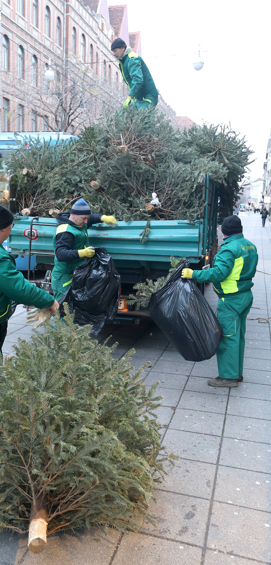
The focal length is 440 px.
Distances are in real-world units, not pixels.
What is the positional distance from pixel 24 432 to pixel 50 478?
0.25 m

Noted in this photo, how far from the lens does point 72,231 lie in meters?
4.53

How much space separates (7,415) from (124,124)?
4.22 m

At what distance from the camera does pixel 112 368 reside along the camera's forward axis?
2573 millimetres

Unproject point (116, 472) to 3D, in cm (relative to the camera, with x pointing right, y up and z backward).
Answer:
(-9, -88, -205)

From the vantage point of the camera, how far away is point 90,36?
36049mm

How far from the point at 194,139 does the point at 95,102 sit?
19.2 meters

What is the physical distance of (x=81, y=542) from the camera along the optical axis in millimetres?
2306

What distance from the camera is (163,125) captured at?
18.5 feet

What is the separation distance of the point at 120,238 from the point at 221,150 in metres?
2.44

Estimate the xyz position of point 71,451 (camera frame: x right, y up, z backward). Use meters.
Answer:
(-0.29, -0.77, -2.01)

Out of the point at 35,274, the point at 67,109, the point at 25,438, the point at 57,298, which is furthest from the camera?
the point at 67,109

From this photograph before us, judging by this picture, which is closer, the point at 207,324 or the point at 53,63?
the point at 207,324

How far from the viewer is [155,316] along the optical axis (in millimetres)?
4145

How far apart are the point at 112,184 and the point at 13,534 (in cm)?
392

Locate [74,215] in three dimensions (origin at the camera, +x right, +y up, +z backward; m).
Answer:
(-0.63, 0.68, -4.51)

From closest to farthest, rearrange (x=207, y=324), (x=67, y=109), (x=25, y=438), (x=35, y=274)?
1. (x=25, y=438)
2. (x=207, y=324)
3. (x=35, y=274)
4. (x=67, y=109)

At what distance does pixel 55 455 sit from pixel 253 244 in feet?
9.43

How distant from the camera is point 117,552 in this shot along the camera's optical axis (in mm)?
2249

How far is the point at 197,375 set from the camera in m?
4.67

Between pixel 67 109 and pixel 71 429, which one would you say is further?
pixel 67 109

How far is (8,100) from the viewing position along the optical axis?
25.1m
